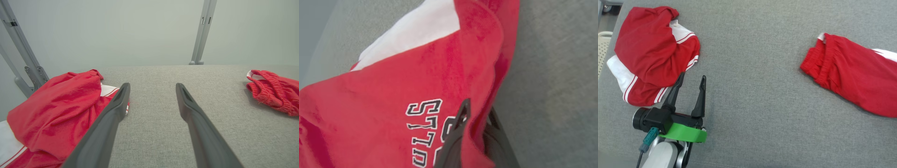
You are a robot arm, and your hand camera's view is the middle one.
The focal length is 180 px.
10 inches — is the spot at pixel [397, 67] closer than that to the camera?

yes

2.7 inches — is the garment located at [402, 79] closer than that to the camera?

no

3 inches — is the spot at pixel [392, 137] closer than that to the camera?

no

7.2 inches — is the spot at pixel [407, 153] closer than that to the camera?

yes

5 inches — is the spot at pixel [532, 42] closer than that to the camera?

yes

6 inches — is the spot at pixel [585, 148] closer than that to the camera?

yes

